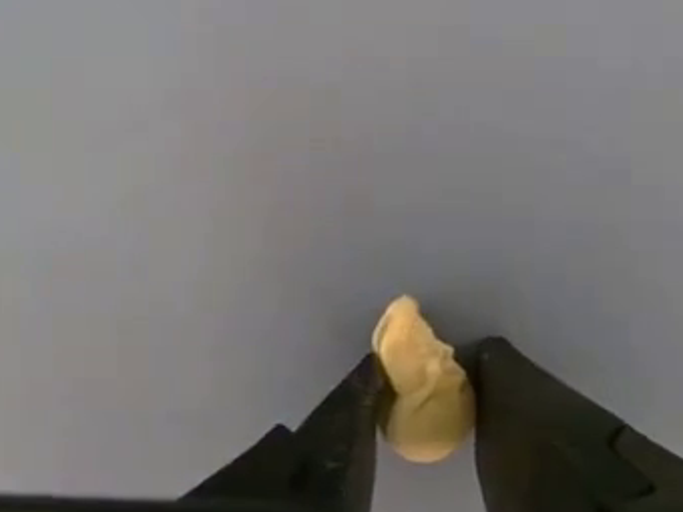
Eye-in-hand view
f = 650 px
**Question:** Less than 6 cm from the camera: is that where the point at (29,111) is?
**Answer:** no

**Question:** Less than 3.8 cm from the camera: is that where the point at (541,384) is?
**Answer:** no

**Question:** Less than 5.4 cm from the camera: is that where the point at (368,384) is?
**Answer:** no

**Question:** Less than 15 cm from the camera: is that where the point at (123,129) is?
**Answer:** yes

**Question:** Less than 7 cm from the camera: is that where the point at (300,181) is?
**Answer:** no

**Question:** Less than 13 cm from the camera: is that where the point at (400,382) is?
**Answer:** yes

